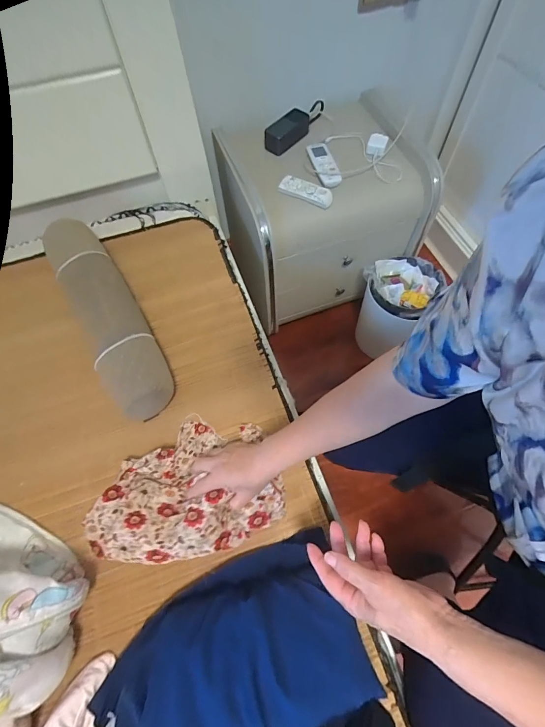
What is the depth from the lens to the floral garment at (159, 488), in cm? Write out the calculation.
Opposite edges: (86, 538), (225, 441)
Actual size parallel to the image plane ≈ 26.7 cm
Apparent size = √((225 - 86)² + (538 - 441)²) = 169 px
Focal length ≈ 350 px
Depth = focal length · actual size / apparent size = 350 · 26.7 / 169 = 55.3 cm
